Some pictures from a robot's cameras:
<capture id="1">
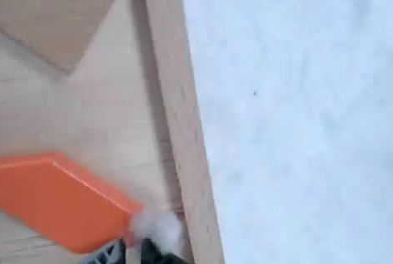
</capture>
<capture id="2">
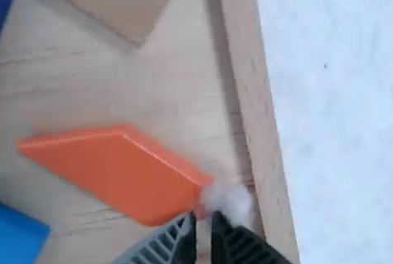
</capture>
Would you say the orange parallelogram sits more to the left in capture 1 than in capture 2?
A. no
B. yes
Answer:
B. yes
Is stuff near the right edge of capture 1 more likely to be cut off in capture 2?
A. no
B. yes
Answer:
B. yes
